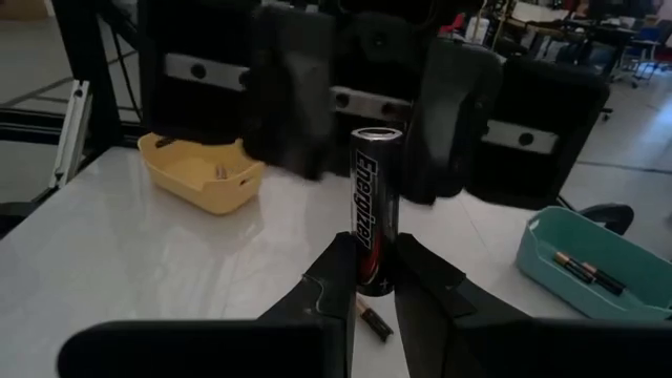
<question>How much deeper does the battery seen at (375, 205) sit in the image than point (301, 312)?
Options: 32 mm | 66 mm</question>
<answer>32 mm</answer>
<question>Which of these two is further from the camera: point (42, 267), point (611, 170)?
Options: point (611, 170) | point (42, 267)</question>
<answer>point (611, 170)</answer>
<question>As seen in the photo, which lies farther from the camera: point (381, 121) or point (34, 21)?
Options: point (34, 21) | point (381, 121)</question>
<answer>point (34, 21)</answer>
